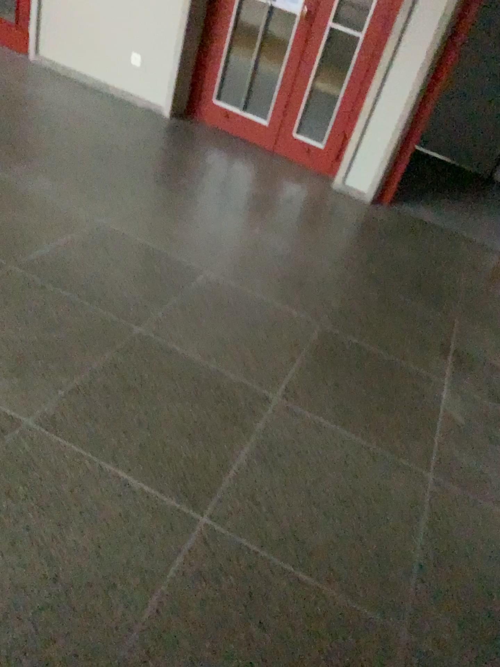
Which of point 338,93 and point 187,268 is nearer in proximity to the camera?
point 187,268

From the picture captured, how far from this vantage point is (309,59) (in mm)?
4426

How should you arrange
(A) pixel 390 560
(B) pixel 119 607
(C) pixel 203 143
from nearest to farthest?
(B) pixel 119 607, (A) pixel 390 560, (C) pixel 203 143

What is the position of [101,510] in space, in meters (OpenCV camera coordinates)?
(-0.45, 0.56, 1.67)

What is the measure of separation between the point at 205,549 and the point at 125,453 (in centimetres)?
43

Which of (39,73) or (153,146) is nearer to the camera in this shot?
(153,146)

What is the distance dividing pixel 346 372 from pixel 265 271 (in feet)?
2.87

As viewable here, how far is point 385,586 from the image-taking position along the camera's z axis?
1.73 metres

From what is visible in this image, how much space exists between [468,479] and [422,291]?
1573mm

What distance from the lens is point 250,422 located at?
2.15 m

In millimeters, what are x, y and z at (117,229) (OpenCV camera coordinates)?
(-740, -544, 3088)

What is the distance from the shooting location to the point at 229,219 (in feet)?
11.8

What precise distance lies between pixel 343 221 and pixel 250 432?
2427mm

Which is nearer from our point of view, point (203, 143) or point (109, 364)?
point (109, 364)

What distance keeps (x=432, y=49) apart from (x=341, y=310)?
7.20ft

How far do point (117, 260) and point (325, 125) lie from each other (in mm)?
2582

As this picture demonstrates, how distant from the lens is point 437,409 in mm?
2543

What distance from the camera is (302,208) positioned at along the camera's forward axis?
4078 mm

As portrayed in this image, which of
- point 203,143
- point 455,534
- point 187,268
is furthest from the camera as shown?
point 203,143

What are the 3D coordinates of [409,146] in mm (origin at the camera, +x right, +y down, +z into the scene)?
(1253, -1415, 4320)

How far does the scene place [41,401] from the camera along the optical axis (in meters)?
1.95

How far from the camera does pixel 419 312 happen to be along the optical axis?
3281 millimetres

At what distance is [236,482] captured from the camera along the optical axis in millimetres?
1901
